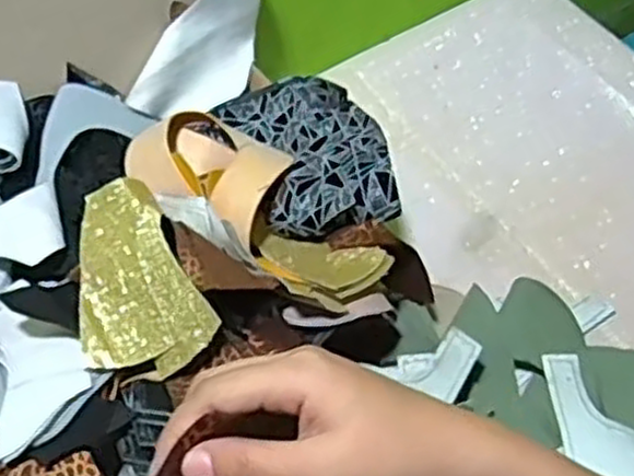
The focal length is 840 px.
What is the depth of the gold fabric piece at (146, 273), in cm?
51.6
